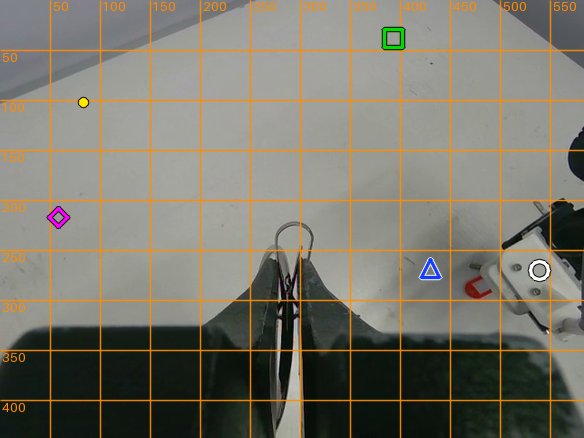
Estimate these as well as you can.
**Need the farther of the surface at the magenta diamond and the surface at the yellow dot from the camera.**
The surface at the yellow dot

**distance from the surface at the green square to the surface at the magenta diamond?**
~21.4 in

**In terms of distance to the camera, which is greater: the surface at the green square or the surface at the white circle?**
The surface at the green square

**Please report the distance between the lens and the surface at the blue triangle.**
~16.4 in

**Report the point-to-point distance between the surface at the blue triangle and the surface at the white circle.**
~6.7 in

